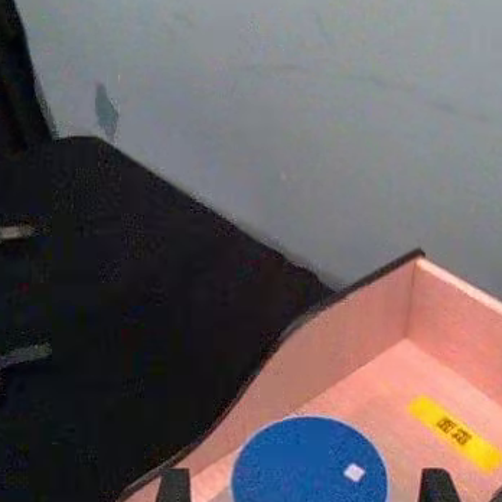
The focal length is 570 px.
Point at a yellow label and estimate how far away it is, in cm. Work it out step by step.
Location: (437, 420)
Edges: (413, 402), (498, 465)
Size in pixels = √((498 - 413)² + (465 - 402)²) = 106 px
Physical size ≈ 4.8 cm
Distance = focal length · physical size / size in pixels = 570 · 4.8 / 106 = 25.8 cm
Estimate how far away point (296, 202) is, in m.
0.484
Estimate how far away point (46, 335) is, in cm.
46.0
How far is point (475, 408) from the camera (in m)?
0.277
